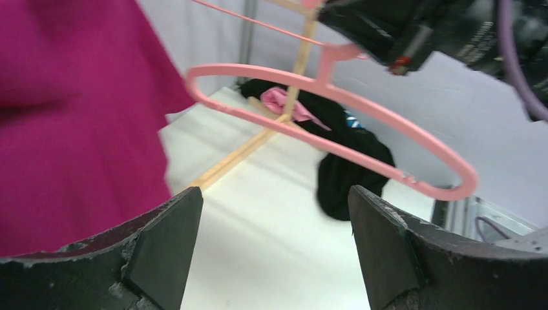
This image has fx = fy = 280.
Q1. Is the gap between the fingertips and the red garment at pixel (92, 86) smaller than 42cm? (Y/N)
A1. Y

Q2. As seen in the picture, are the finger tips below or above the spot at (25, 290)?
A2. above

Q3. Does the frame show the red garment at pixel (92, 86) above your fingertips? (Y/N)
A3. Y

